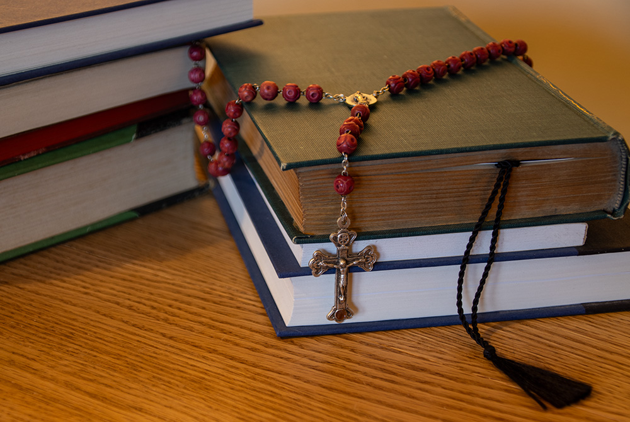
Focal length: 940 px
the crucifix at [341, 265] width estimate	27 mm
